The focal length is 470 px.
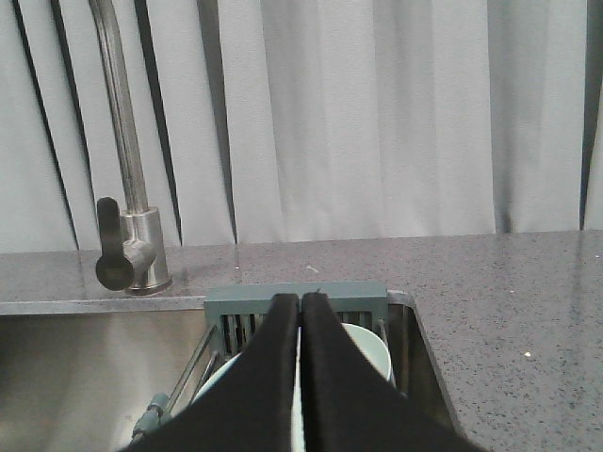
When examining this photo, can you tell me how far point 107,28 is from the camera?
19.41 inches

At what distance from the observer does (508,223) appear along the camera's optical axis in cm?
67.7

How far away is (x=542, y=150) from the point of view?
0.62 meters

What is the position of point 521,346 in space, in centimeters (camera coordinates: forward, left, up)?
(37.7, -17.8, -10.8)

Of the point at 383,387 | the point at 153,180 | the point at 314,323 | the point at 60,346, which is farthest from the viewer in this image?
the point at 153,180

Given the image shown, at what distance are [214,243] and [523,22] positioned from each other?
1.689 ft

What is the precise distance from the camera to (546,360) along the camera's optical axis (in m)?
0.36

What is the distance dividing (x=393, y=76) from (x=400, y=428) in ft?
2.09

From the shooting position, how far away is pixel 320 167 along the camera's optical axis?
0.67 m

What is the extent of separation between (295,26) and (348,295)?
14.59 inches

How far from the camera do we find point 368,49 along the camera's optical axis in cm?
61.9

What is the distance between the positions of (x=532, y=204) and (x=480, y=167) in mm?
89

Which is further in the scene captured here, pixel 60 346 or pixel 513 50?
pixel 513 50

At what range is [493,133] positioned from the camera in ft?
2.16

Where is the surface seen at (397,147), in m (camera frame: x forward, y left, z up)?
(0.671, -0.140, 0.094)

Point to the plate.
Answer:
(370, 354)

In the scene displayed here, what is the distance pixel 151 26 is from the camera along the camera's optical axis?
2.008ft
